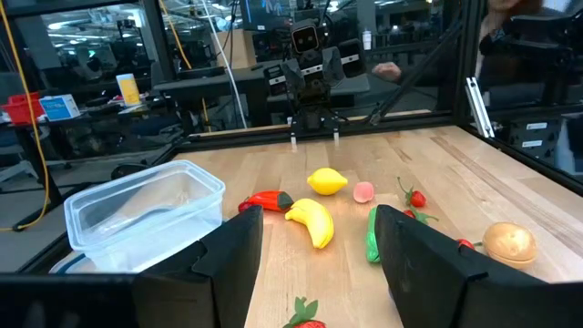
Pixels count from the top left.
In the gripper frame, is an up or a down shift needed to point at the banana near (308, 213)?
down

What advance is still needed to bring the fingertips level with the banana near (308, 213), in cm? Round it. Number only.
25

